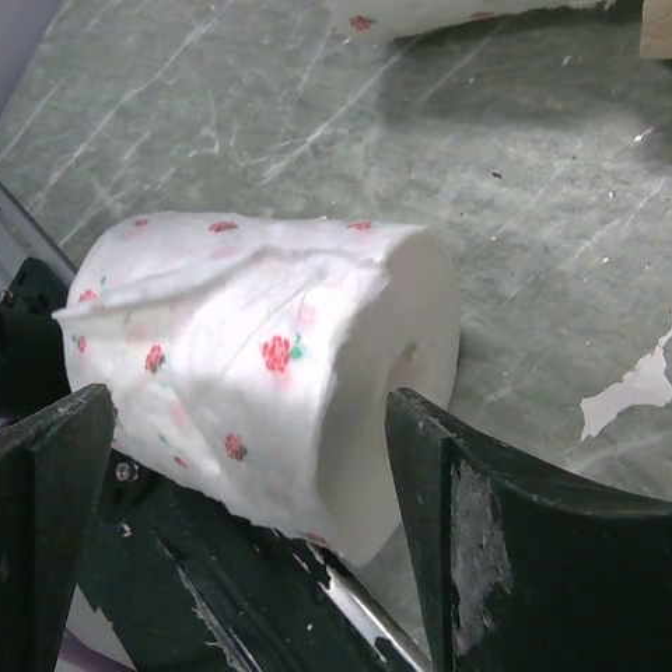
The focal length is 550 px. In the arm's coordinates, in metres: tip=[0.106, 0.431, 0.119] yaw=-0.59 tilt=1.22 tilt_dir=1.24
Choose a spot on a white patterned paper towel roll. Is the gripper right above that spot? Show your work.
White patterned paper towel roll: pixel (248, 342)
Going straight down, the gripper lands at: (258, 394)
Gap right in the image ≈ -0.003 m
Gap up in the image ≈ 0.015 m
Image right, in the arm's axes = (cos(yaw), sin(yaw)) = (cos(-0.59), sin(-0.59)) = (0.831, -0.556)
Image up, in the arm's axes = (-sin(yaw), cos(yaw)) = (0.556, 0.831)
Move = gap right × image right + gap up × image up = -0.003 × (0.831, -0.556) + 0.015 × (0.556, 0.831) = (0.006, 0.014) m
New position = tip + move = (0.106, 0.431) + (0.006, 0.014) = (0.112, 0.445) m
Distance to move = √(0.006² + 0.014²) = 0.015 m
Lined up (within 0.02 m)? 0.015 < 0.02, so yes
